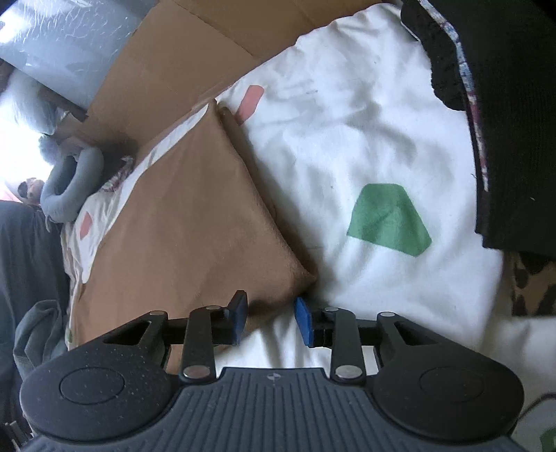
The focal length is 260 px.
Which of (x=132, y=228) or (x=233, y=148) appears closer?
(x=233, y=148)

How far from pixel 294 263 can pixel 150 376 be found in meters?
0.110

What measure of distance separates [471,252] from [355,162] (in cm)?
9.6

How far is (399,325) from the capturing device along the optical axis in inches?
3.14

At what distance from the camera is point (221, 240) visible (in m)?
0.210

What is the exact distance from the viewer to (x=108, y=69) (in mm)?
431

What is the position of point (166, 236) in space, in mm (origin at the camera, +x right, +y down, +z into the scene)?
(-122, 4, 278)

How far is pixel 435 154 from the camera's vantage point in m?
0.127

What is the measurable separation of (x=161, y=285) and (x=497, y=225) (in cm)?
27.9

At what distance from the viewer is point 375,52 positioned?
0.183m

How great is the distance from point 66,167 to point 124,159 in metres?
0.242

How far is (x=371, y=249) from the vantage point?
13.8cm

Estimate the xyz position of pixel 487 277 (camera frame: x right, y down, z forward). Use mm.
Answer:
(96, 20, 87)

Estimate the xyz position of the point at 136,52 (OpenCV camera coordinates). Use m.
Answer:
(-0.264, -0.346, 0.354)

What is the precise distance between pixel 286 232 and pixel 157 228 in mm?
194

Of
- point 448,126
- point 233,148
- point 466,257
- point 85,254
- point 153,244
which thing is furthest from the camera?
point 85,254

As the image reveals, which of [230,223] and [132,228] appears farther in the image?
[132,228]

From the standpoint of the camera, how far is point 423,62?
0.452ft

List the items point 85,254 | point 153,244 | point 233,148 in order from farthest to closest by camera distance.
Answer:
point 85,254, point 153,244, point 233,148

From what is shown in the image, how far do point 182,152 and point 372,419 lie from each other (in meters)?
0.370

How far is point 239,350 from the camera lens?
0.553 feet

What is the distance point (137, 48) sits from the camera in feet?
1.130

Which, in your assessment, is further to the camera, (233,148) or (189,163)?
(189,163)
